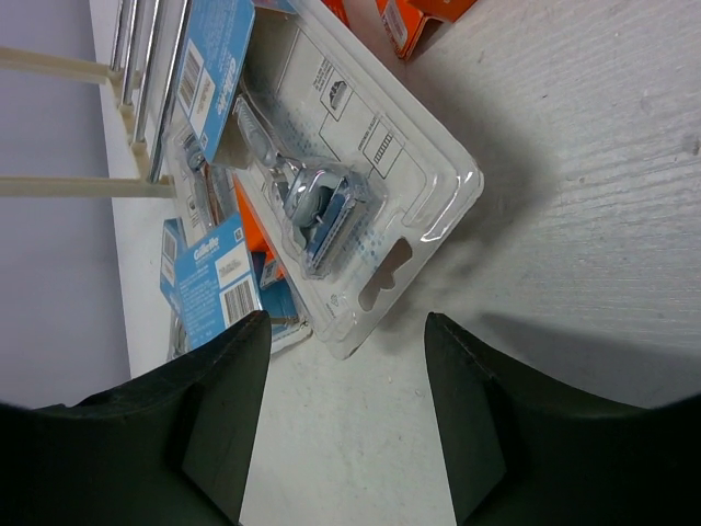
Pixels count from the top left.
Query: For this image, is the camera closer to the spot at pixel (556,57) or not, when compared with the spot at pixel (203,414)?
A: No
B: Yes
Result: A
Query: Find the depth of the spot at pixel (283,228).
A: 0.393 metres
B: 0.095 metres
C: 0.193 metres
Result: C
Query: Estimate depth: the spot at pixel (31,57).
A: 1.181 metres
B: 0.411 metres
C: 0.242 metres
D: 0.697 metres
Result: B
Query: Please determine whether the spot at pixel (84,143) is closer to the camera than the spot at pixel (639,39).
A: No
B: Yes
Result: A
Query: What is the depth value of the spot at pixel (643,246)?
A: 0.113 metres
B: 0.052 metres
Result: A
